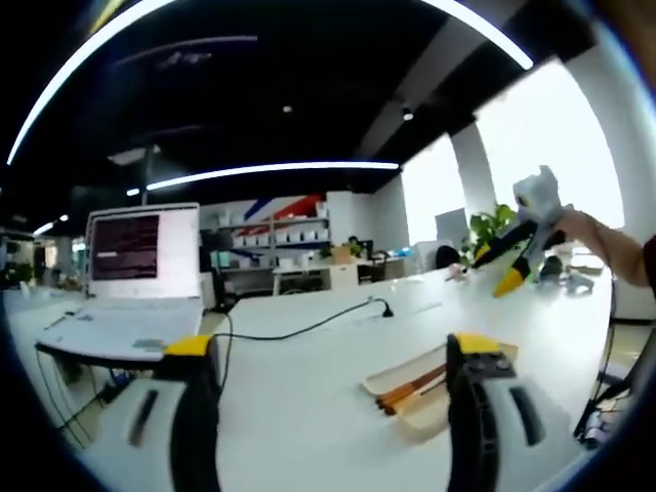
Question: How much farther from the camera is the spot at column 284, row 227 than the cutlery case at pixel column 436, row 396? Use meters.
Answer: 4.80 meters

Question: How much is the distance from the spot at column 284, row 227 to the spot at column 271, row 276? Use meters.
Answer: 1.21 meters

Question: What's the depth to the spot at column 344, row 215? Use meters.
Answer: 5.38 meters

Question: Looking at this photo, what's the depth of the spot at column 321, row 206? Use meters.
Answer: 5.23 meters

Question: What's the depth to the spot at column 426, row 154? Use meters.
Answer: 3.40 meters

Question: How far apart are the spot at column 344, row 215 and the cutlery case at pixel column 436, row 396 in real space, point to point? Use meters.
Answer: 5.24 meters

